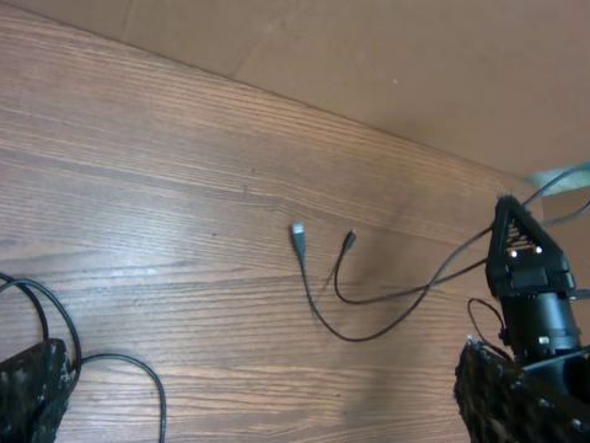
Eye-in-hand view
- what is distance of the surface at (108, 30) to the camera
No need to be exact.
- Approximately 45 cm.
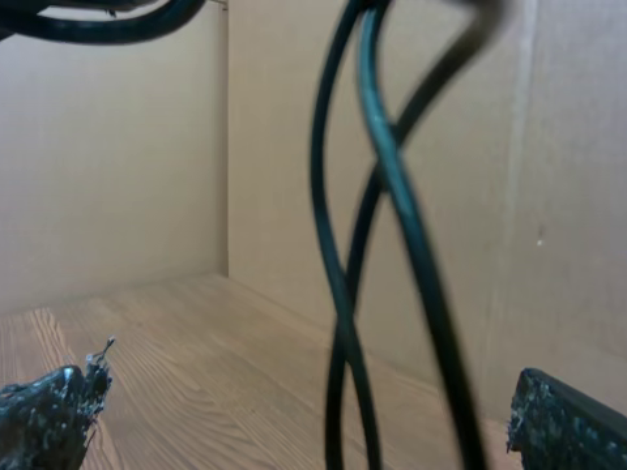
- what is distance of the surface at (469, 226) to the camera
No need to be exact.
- Approximately 52 cm.
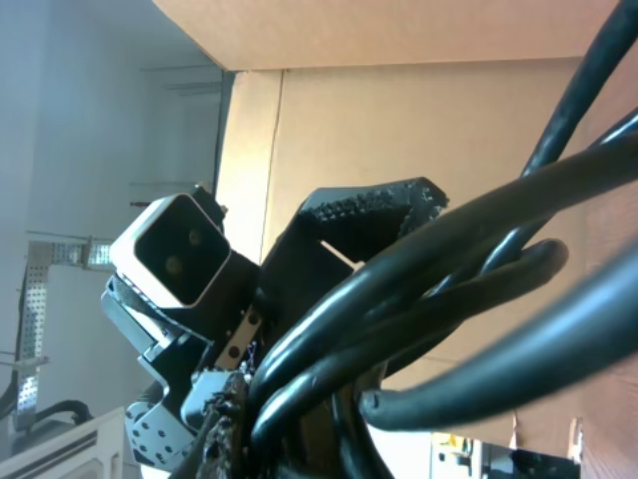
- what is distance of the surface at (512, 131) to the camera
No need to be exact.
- Approximately 92 cm.
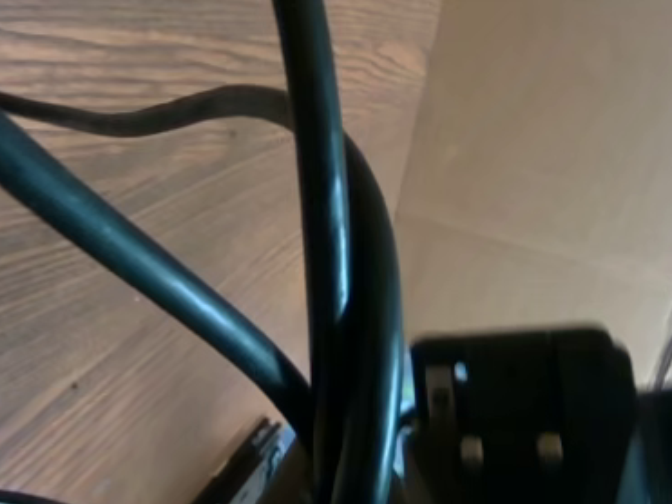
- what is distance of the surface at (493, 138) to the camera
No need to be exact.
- Approximately 84 cm.
